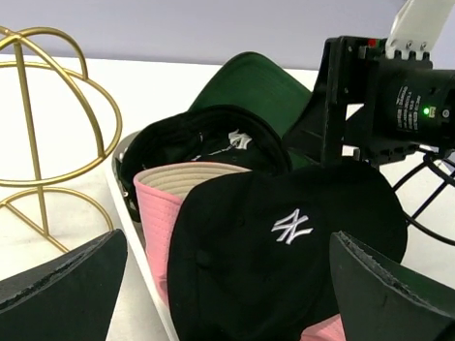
If this photo were converted to a disparity image with closer points shown lighter, which would be darker, the black hat seen at (249, 281) or the green hat seen at (249, 82)?
Answer: the green hat
When rendering a z-buffer whose values increase with distance from the camera, which has the larger value, the green hat seen at (249, 82) or the black hat seen at (249, 281)?
Answer: the green hat
